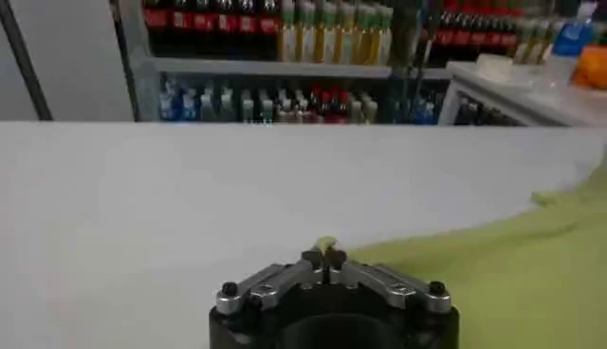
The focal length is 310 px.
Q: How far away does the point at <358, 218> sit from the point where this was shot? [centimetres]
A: approximately 30.8 centimetres
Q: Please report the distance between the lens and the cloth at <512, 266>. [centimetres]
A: approximately 26.6 centimetres
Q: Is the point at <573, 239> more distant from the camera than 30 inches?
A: no
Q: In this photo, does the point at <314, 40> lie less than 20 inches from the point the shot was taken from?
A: no
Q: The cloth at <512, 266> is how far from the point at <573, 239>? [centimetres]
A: approximately 9.1 centimetres
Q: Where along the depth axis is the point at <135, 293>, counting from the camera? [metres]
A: approximately 0.217 metres
